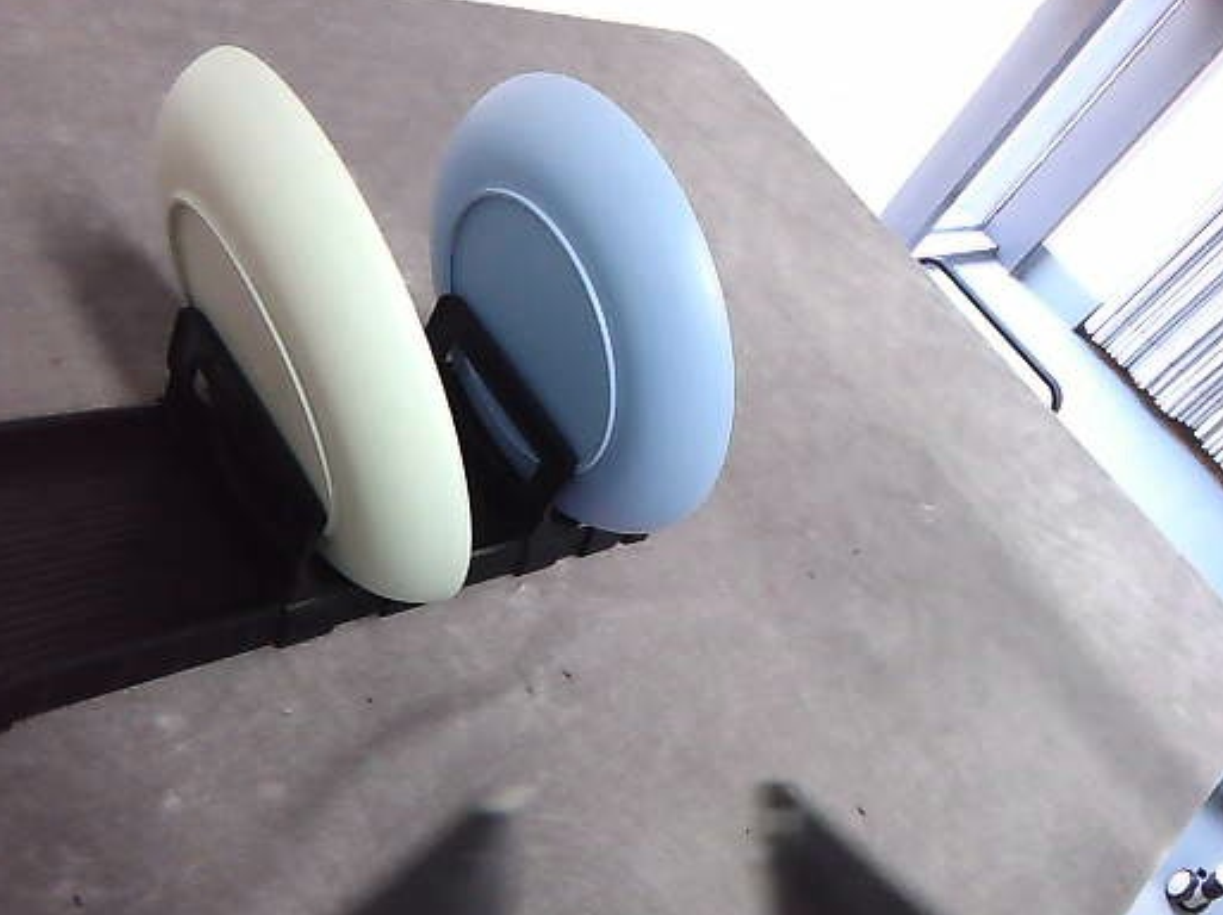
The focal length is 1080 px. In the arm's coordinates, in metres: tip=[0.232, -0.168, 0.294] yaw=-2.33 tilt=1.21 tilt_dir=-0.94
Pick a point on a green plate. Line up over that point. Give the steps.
Green plate: at (323, 322)
Spot straight below the gripper: below the picture
Offset right in the picture ≈ -0.056 m
Offset up in the picture ≈ 0.193 m
Picture right, in the arm's axes = (cos(yaw), sin(yaw)) = (cos(-2.33), sin(-2.33)) = (-0.688, -0.725)
Picture up, in the arm's axes = (-sin(yaw), cos(yaw)) = (0.725, -0.688)
Move = offset right × picture right + offset up × picture up = -0.056 × (-0.688, -0.725) + 0.193 × (0.725, -0.688) = (0.178, -0.092) m
Target = tip + move = (0.232, -0.168) + (0.178, -0.092) = (0.410, -0.260) m
Length of the move = √(0.178² + (-0.092)²) = 0.200 m
Lined up to begin with (within 0.02 m)? 0.200 ≥ 0.02, so no
